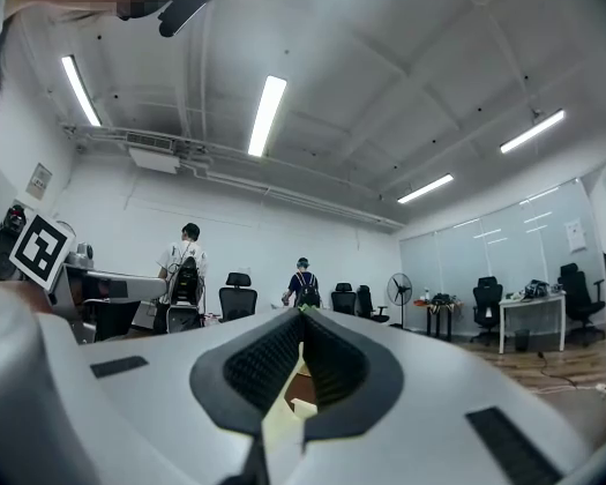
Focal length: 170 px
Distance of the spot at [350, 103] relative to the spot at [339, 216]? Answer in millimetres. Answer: approximately 2524 mm
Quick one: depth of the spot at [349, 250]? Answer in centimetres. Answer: approximately 407.7 cm
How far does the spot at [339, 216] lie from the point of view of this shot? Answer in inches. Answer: approximately 164.8 in
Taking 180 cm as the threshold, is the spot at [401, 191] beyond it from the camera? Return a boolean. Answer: true
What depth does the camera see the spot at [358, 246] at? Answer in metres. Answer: approximately 4.199 m
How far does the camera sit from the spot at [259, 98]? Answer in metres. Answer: approximately 2.088 m
